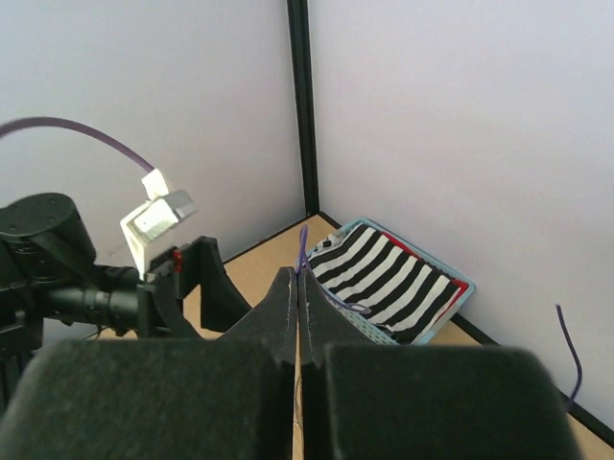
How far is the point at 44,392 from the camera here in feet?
0.101

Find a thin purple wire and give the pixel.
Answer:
(304, 242)

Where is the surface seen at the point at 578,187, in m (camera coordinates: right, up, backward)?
(0.339, 0.057, -0.470)

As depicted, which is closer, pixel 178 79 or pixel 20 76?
pixel 20 76

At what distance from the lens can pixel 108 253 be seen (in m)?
0.772

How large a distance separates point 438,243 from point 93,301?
1.962ft

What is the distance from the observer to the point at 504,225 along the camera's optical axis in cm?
59.0

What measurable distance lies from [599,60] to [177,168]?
0.685 metres

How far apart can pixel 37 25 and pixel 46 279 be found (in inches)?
16.24

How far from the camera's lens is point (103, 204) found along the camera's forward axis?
711 millimetres

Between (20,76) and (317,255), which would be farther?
(317,255)

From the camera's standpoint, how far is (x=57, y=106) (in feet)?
1.910

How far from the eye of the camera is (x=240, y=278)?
2.865ft

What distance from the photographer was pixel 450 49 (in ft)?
1.715

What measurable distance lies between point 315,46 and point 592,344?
2.326 ft

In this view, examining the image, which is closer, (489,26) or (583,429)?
(489,26)

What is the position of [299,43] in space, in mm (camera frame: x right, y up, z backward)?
(-19, 383, -760)

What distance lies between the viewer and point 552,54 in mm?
426
